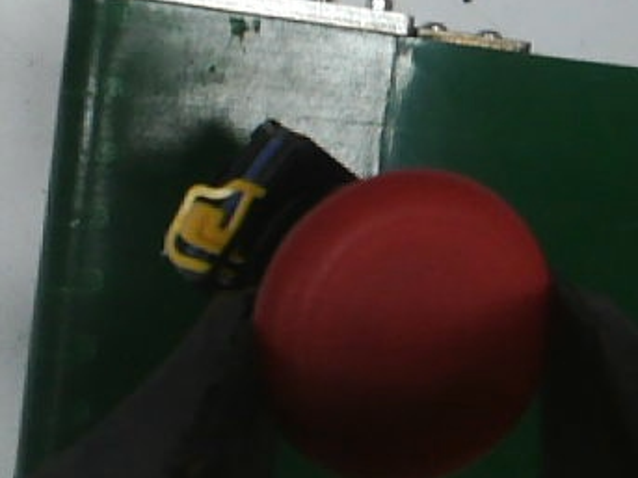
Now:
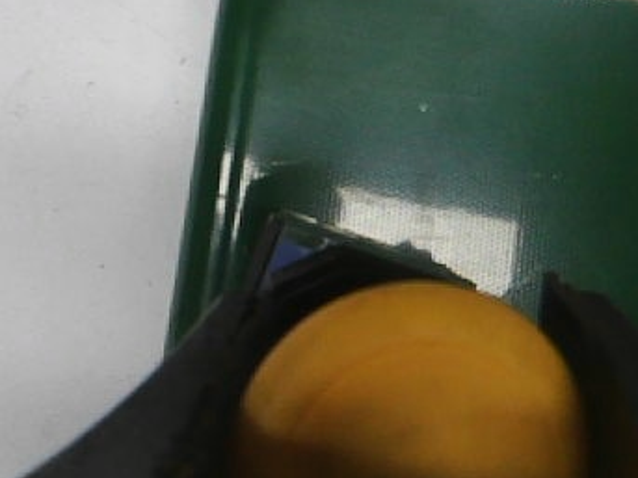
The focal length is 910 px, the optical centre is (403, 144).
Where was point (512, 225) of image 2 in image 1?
hidden
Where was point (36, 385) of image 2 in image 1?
out of view
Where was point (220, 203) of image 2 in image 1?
[76, 219]
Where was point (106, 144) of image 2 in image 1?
out of view
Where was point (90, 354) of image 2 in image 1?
out of view
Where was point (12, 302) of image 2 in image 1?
out of view
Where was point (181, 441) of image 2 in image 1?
on the gripper
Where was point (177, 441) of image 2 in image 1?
on the gripper
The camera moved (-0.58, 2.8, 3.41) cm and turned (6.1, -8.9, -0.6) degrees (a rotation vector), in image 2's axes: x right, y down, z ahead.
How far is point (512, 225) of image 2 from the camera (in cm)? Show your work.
In image 1: hidden, so can't triangulate
Depth by eye ≈ 18.5 cm
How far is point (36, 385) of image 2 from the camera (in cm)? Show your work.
In image 1: out of view, so can't triangulate
Depth by eye ≈ 23.6 cm
